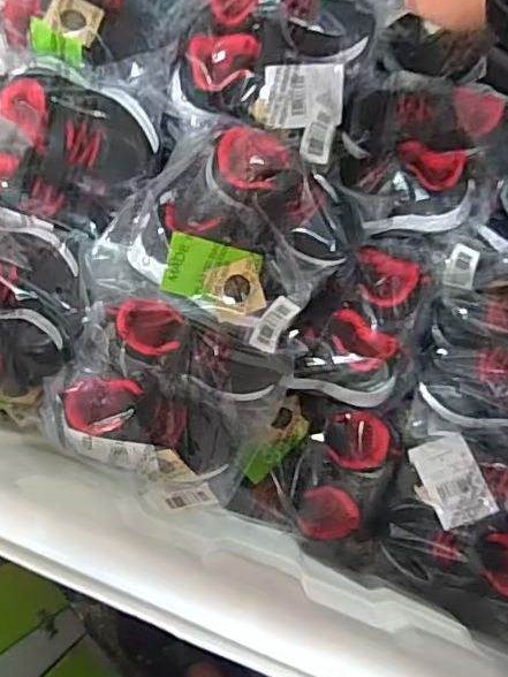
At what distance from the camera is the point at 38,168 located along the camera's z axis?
0.604 meters

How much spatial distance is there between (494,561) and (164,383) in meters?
0.339

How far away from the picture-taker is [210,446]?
54.5cm

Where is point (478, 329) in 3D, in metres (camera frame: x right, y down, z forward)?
(0.203, -0.002, 0.612)

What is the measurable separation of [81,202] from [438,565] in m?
0.464

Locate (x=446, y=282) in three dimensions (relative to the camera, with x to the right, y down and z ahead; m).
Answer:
(0.176, -0.045, 0.625)

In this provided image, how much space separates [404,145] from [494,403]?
250 mm

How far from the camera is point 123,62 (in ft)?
2.031

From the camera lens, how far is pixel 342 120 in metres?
0.647

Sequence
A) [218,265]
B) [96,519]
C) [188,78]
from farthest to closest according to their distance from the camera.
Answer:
[188,78], [218,265], [96,519]

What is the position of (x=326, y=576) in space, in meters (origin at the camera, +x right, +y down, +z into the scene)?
(0.063, 0.212, 0.554)

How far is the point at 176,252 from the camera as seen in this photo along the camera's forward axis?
1.781 feet

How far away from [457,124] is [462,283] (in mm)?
142

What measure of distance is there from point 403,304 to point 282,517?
0.739 feet

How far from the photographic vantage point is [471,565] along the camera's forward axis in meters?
0.564

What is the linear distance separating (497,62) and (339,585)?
0.407 metres

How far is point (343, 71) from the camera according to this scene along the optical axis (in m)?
0.619

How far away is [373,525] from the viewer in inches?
24.40

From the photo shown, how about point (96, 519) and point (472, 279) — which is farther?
point (472, 279)

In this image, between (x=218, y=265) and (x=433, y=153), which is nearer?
(x=218, y=265)

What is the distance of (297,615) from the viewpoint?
433mm

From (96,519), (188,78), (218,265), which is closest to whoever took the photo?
(96,519)
